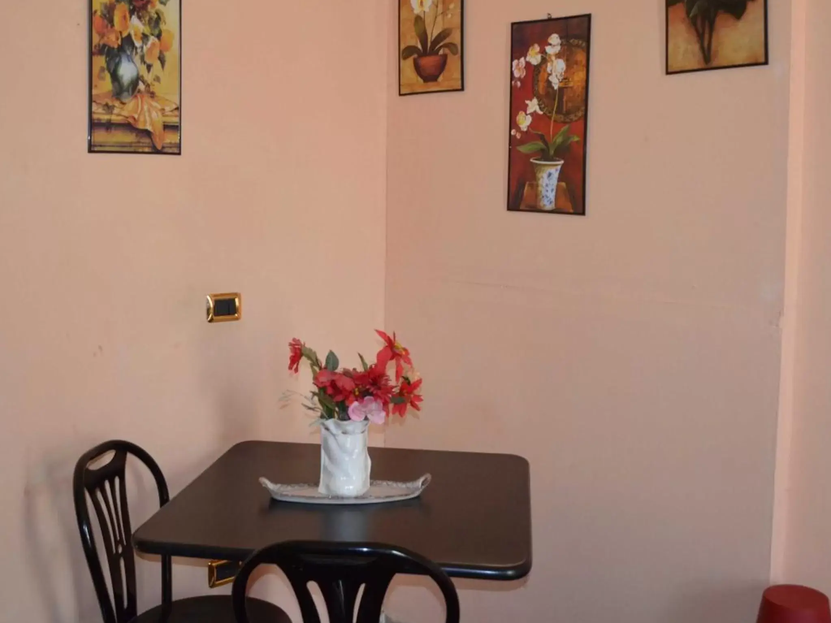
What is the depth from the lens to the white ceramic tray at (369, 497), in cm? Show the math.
Edge pixels: (265, 489), (427, 486)
Actual span parallel to the image plane ≈ 36.6 cm
Span in the image = √((427 − 265)² + (489 − 486)²) = 162 px
Focal length ≈ 920 px
Depth = focal length × actual span ÷ span in the image = 920 × 36.6 ÷ 162 = 207.9 cm
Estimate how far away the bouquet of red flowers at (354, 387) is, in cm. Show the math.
Edge pixels: (289, 372), (417, 372)
Actual span parallel to the image plane ≈ 28.5 cm
Span in the image = 417 − 289 = 128 px
Depth = focal length × actual span ÷ span in the image = 920 × 28.5 ÷ 128 = 204.8 cm
